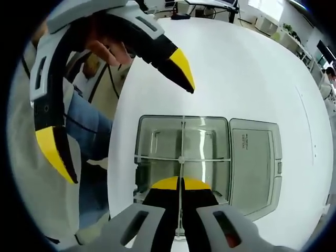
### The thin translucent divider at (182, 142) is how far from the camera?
Approximately 6.7 in.

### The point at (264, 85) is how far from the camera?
Approximately 8.1 in.

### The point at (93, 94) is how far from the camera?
Approximately 45.6 in.

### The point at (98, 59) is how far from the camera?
Approximately 47.0 in.

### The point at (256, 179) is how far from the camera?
Approximately 5.2 in.

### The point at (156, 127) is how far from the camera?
Approximately 7.2 in.

